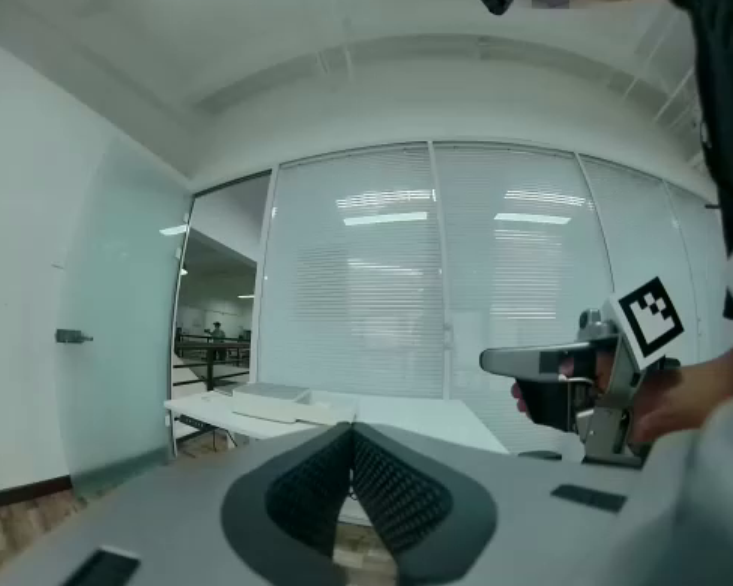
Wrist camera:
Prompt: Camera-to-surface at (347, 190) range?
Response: 1.36 m

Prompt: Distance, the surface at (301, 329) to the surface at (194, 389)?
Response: 2.08 m

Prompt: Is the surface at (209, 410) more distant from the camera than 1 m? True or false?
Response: False

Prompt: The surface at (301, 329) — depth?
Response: 1.22 m

